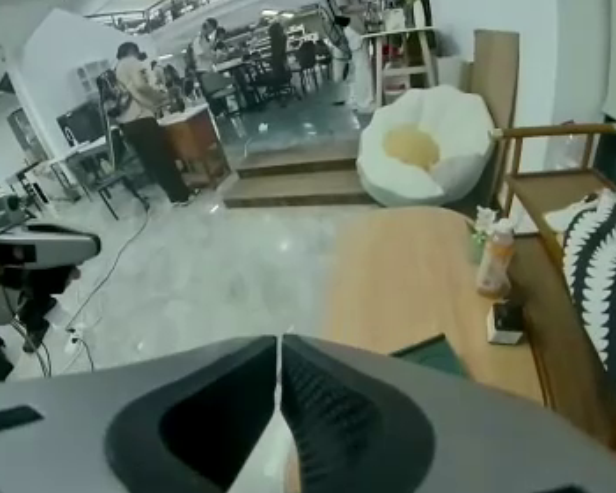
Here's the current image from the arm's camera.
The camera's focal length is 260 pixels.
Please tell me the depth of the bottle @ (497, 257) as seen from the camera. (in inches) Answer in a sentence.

Measured from the camera, the bottle @ (497, 257) is 21.8 inches away.

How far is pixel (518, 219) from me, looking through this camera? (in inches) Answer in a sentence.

Relative to the camera, pixel (518, 219) sits at a depth of 46.1 inches.

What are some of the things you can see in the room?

A table, bottle, small box, flower-like seat, wooden chair, steps, desks and people.

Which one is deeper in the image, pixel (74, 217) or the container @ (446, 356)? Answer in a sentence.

For the container @ (446, 356) versus pixel (74, 217), the deeper object is pixel (74, 217).

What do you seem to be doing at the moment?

I seem to be holding my gripper near a wooden table, perhaps about to handle something on it.

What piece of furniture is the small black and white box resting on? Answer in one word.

Table

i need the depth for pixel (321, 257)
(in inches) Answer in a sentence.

Relative to the camera, pixel (321, 257) sits at a depth of 61.0 inches.

